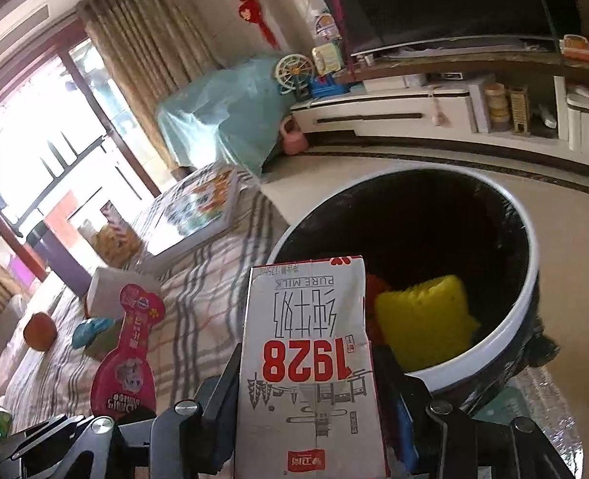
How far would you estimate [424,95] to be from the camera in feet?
3.55

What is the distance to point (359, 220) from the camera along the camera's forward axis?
0.28 m

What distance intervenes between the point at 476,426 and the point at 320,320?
2.40 inches

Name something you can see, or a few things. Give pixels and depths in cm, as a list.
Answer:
- white-and-red rectangular milk carton [312, 373]: 8.6 cm

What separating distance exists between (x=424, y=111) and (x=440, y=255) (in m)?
1.13

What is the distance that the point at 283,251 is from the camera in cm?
25.2

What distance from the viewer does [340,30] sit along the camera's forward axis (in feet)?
4.12

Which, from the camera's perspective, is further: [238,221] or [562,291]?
[562,291]

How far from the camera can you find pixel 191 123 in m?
1.89

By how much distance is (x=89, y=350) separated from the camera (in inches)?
11.21

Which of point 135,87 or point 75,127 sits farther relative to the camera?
point 75,127

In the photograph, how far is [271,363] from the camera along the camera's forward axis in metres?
0.09

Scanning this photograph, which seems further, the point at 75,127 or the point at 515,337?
the point at 75,127

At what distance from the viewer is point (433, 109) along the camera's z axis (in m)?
1.10

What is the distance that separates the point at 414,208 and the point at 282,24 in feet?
6.64

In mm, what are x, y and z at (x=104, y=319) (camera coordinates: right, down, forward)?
(-225, 86, 288)

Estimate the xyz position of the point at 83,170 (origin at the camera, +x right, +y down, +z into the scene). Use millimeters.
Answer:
(-2722, -978, 3087)

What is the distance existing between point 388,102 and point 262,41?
4.063ft
